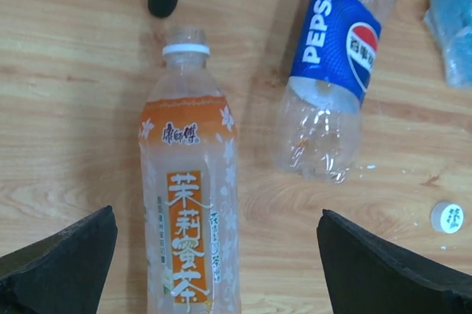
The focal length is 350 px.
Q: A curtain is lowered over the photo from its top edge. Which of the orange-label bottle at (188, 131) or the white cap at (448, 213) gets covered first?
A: The orange-label bottle
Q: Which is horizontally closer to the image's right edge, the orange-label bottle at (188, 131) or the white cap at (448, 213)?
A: The white cap
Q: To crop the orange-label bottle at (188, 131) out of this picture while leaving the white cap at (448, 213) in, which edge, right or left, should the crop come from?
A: Left
